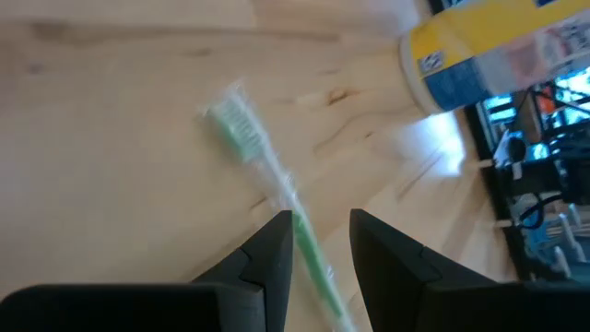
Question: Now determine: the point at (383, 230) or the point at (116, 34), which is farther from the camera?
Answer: The point at (116, 34)

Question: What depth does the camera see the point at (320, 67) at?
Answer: 217 millimeters

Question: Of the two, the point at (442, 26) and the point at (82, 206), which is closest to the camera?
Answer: The point at (82, 206)

